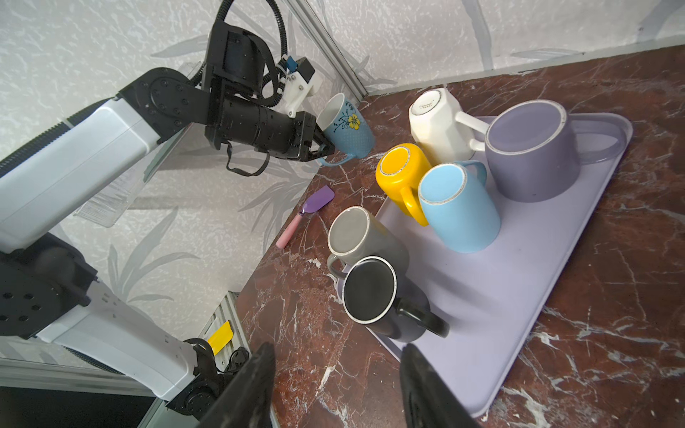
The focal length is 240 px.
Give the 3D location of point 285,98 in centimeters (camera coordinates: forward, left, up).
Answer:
(37.3, 7.5, 16.9)

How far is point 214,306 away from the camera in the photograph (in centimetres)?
73.9

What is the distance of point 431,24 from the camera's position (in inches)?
19.32

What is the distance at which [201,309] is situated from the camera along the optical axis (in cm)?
72.0

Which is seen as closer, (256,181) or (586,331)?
(586,331)

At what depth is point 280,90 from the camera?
0.37 metres

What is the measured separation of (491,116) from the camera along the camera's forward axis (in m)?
0.40

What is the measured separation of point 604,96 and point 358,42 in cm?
52.0

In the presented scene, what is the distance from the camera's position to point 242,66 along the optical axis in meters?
0.30

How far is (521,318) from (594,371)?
61 millimetres

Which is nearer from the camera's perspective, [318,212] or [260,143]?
[260,143]

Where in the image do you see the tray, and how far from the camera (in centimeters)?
(519, 296), 27.5 centimeters

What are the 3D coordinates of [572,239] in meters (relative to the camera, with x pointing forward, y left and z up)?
(0.269, -0.267, -0.025)

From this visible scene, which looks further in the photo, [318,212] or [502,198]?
[318,212]

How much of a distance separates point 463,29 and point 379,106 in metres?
0.25

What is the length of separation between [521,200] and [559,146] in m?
0.08

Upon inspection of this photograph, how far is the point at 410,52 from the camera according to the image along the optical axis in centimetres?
57.5

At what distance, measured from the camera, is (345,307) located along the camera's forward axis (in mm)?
304
